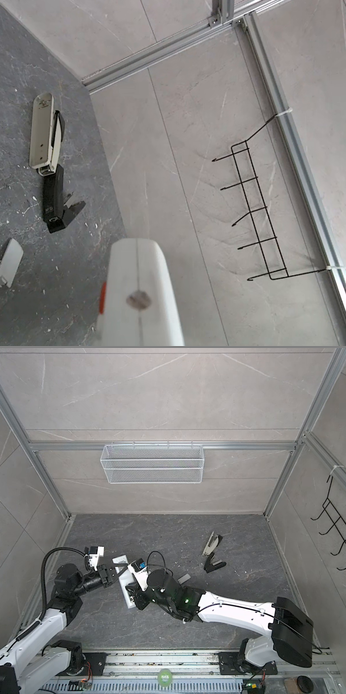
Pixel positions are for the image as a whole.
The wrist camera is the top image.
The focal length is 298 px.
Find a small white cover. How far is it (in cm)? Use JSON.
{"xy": [9, 262], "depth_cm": 35.9}
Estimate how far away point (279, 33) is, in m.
0.778
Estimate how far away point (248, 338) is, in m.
0.776
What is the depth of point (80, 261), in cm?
53.3
